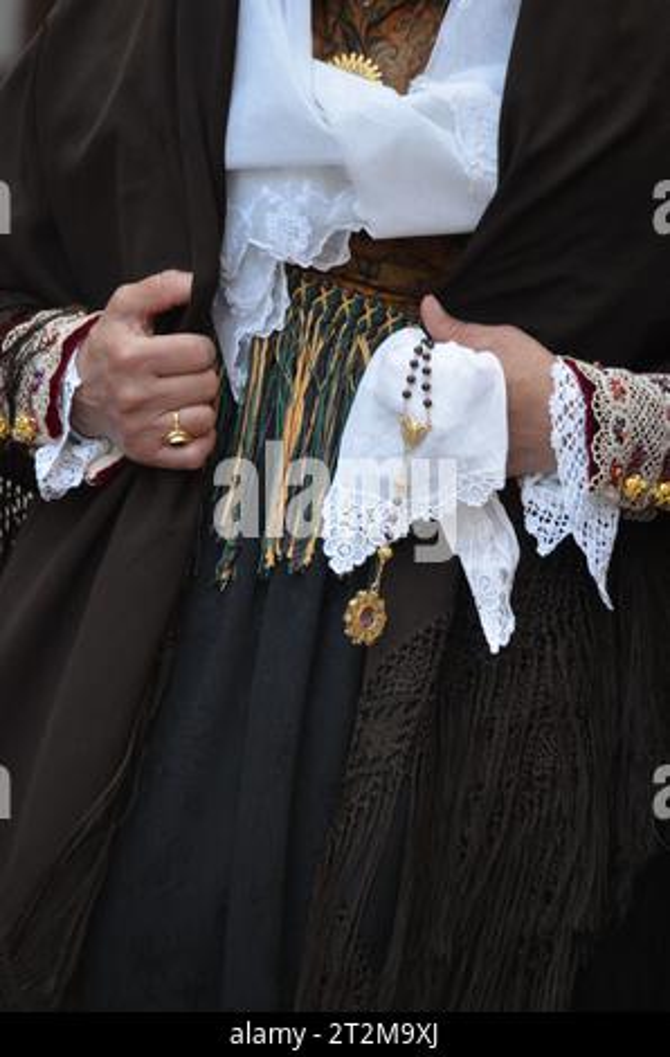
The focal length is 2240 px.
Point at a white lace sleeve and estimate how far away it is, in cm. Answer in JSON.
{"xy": [572, 489], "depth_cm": 117.2}
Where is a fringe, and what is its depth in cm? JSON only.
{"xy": [300, 408], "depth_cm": 121.1}
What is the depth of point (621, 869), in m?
1.193
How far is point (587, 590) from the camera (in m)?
1.202
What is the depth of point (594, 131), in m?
1.191
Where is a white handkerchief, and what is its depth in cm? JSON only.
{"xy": [430, 471], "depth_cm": 116.8}
